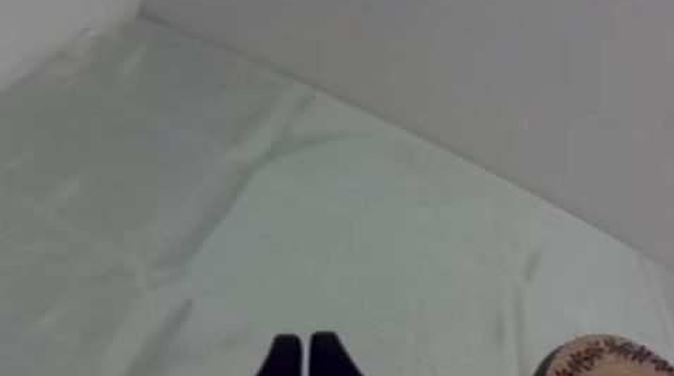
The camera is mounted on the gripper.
> How far off is the spot at (265, 104) from whoever took this picture, in cm? Number only.
60.5
> When you look at this photo, can you tell me which of the two, the spot at (566, 73) or the spot at (440, 272), is positioned farther away from the camera that took it?
spot at (566, 73)
> Going by depth from the camera, is the spot at (100, 242) the nearer one relative to the spot at (219, 64)?
Yes.
> How far is the spot at (57, 197) from where the picture was taken, in cm? Number only.
38.6
> Give me the range from the camera to the spot at (223, 24). Use cm. Number only.
66.7
> Straight-line distance, the spot at (223, 24) to the spot at (440, 272), in cm? Number only.
41.4
